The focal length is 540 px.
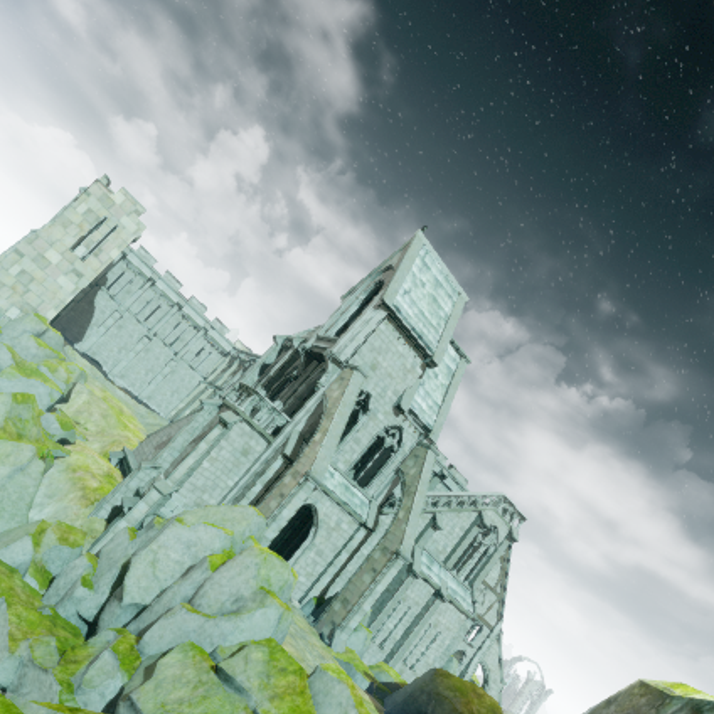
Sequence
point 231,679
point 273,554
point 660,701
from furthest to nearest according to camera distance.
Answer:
point 273,554
point 231,679
point 660,701

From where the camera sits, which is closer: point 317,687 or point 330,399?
point 317,687

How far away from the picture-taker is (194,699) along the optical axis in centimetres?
1420

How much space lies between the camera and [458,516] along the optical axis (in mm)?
35337

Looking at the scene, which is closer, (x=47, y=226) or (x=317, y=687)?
(x=317, y=687)

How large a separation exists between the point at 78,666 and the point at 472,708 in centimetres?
1508

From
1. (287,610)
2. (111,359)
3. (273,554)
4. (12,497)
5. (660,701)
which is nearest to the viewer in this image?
(660,701)

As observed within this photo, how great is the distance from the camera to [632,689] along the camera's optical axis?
170cm

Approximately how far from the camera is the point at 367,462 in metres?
34.2

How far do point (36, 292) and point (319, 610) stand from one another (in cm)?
3255

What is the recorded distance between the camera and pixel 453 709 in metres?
20.4

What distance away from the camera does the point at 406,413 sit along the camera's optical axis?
31.6 m

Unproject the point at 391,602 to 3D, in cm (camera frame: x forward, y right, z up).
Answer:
(3156, 213, -1508)

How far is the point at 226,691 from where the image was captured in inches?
571

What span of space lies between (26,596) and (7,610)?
1792 millimetres

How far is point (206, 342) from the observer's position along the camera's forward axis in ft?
204

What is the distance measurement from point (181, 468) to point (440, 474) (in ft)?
59.4

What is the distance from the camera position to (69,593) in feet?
68.3

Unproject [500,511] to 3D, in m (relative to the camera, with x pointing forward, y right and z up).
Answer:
(40.64, 11.22, -12.12)

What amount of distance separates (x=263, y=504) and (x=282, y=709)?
11.3 metres

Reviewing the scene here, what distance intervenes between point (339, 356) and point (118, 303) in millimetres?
37615

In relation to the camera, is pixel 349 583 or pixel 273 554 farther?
pixel 349 583

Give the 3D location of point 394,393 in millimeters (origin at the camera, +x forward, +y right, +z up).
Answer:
(31296, 2239, -2257)
